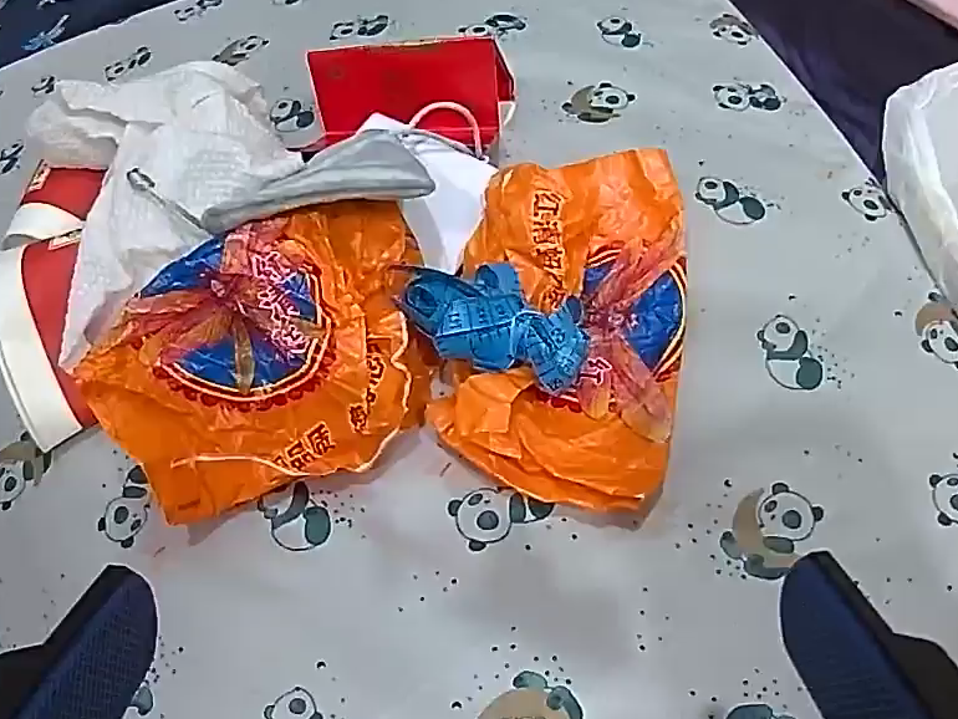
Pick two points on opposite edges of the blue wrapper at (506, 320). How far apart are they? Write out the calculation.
Physical span ≈ 6.4 cm
Endpoints: (403, 297), (586, 339)
Span in the image = sqrt((586 - 403)^2 + (339 - 297)^2) = 188 px
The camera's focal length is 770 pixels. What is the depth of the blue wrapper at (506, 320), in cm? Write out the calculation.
Distance from the camera = focal length * physical span / span in the image = 770 * 6.4 / 188 = 26.2 cm
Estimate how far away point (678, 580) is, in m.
0.228
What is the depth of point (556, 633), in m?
0.223
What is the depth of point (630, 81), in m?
0.376
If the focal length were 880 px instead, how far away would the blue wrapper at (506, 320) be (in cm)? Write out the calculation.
Distance from the camera = focal length * physical span / span in the image = 880 * 6.4 / 188 = 30.0 cm
